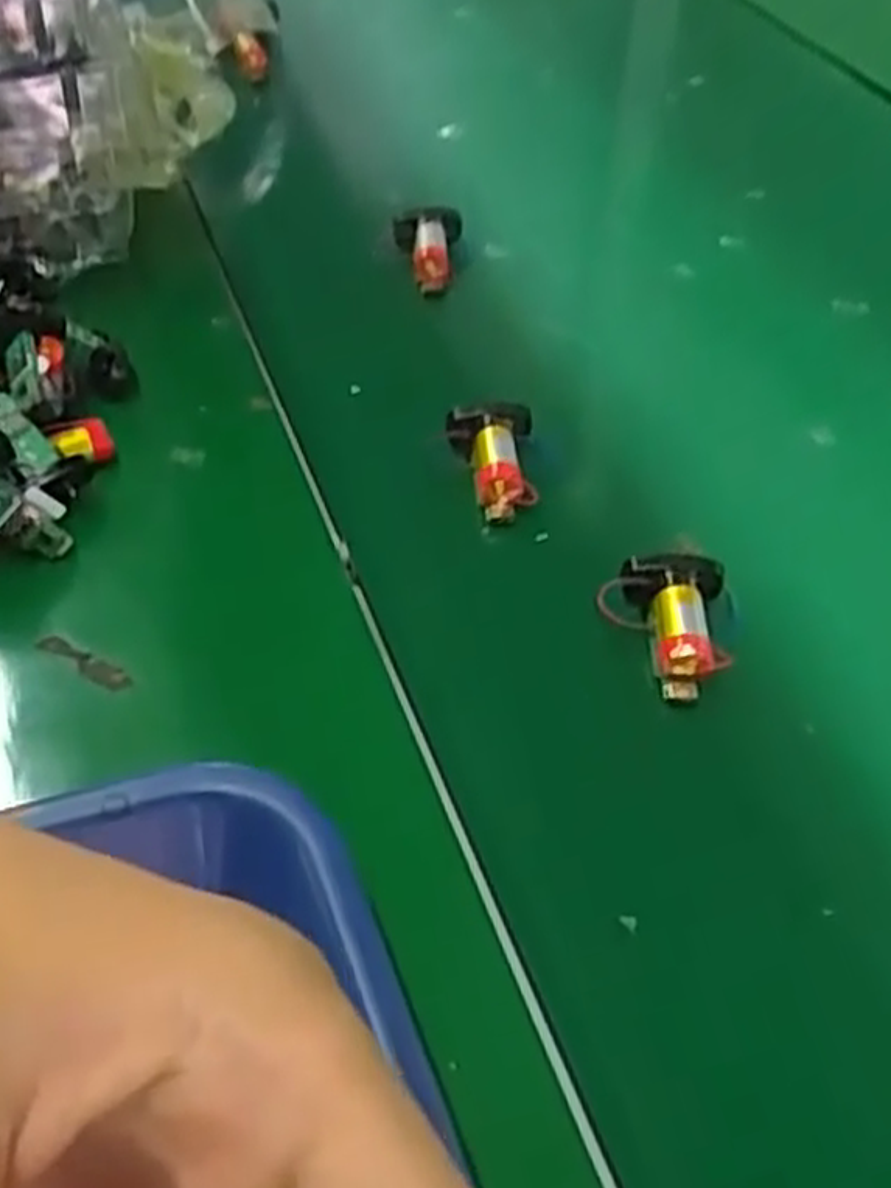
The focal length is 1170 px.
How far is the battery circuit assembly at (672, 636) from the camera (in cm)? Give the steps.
Edges: (672, 552), (672, 704)
Actual size ≈ 5.0 cm
Size in pixels = 704 - 552 = 152 px
Distance from the camera = focal length * actual size / size in pixels = 1170 * 5.0 / 152 = 38.5 cm
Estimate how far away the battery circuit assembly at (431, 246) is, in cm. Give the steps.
Edges: (427, 206), (427, 297)
Actual size ≈ 4.3 cm
Size in pixels = 297 - 206 = 91 px
Distance from the camera = focal length * actual size / size in pixels = 1170 * 4.3 / 91 = 55.3 cm
